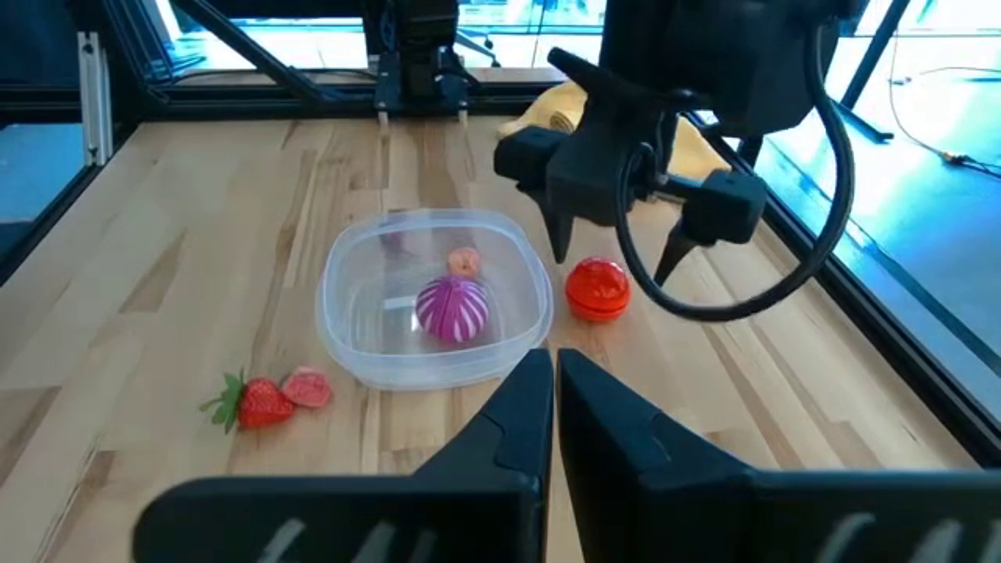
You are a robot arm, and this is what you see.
[request] To tow the fruit at pixel (307,390) toward the nearer side edge of the picture, do you pull it left?
[reply] yes
[request] Loading items starting from the right side of the image, is the fruit at pixel (307,390) loaded before or after the red tomato-like toy at pixel (596,280)?
[reply] after
[request] In a y-up frame laid over the photo, is the y component of the offset vector from the fruit at pixel (307,390) toward the red tomato-like toy at pixel (596,280) positive or negative?
[reply] positive
[request] Does moving the purple-and-white striped toy at pixel (454,311) rightward, as the camera sees it, eat into the gap between it and the strawberry at pixel (252,404)?
[reply] no
[request] If the purple-and-white striped toy at pixel (454,311) shifted slightly left in the frame, would the horizontal distance between the purple-and-white striped toy at pixel (454,311) and the strawberry at pixel (252,404) shrink?
[reply] yes
